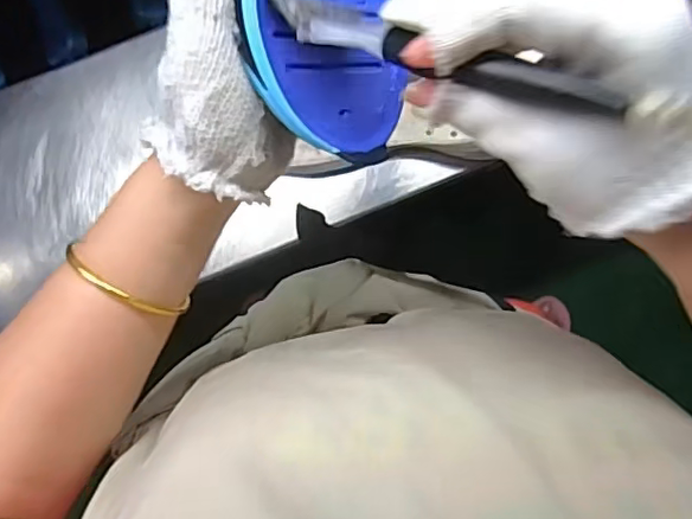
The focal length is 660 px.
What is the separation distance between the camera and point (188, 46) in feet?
0.862

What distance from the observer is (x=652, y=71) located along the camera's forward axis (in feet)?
0.653

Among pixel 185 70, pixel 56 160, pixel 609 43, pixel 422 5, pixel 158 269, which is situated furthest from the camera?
pixel 56 160

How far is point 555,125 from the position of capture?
0.225m

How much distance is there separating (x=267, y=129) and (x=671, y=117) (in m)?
0.168

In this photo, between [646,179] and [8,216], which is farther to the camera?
[8,216]

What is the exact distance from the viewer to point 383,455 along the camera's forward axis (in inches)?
9.62

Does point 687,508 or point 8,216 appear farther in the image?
point 8,216

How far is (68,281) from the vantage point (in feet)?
1.029

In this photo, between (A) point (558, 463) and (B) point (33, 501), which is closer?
(A) point (558, 463)

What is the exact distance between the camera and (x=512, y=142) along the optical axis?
0.780ft

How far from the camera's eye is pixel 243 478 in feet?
0.765

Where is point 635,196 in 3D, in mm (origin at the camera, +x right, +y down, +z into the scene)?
(99, -22, 219)

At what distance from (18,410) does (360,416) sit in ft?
0.504

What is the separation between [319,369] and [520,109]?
5.66 inches

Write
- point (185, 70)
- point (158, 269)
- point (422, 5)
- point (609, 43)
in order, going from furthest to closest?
point (158, 269), point (185, 70), point (422, 5), point (609, 43)

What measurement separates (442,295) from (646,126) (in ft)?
0.910

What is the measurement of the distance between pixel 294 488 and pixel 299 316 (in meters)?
0.250

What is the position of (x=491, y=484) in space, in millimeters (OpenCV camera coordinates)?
(51, 77, 229)

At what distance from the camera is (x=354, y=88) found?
0.982 ft

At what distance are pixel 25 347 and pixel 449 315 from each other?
0.205 m

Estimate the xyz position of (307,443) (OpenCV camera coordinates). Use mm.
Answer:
(-13, 67, 249)

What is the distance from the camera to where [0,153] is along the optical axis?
2.107 feet
